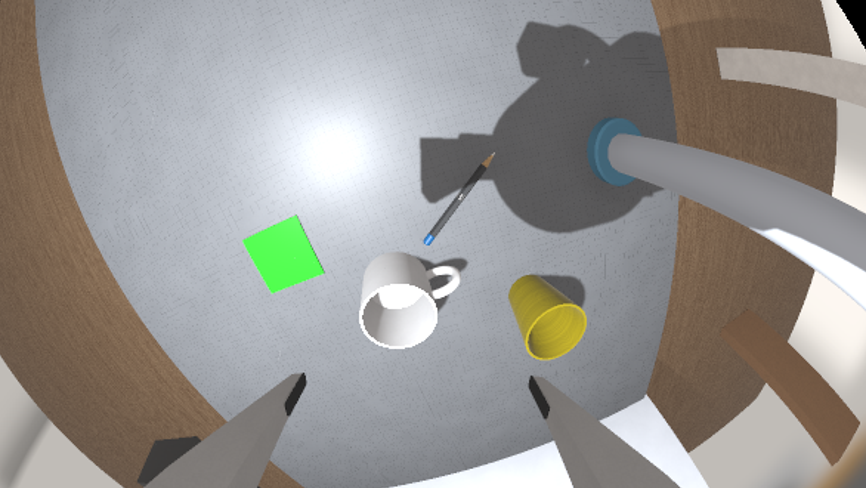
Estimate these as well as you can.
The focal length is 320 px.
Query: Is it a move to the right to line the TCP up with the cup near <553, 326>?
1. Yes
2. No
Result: 1. Yes
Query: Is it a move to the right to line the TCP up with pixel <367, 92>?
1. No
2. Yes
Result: 1. No
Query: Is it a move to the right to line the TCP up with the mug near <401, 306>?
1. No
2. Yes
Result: 1. No
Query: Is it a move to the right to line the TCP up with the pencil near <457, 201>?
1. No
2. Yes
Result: 2. Yes
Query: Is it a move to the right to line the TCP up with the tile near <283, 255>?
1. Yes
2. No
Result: 2. No
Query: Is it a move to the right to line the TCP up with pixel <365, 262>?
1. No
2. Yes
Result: 1. No
